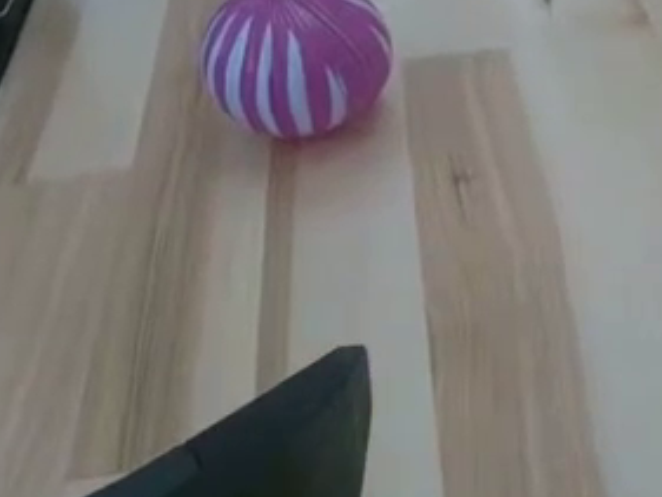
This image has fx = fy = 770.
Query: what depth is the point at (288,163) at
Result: Around 24.6 centimeters
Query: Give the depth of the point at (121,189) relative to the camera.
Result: Around 25.3 centimeters
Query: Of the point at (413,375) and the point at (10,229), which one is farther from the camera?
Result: The point at (10,229)
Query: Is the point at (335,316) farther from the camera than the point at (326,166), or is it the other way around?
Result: The point at (326,166)
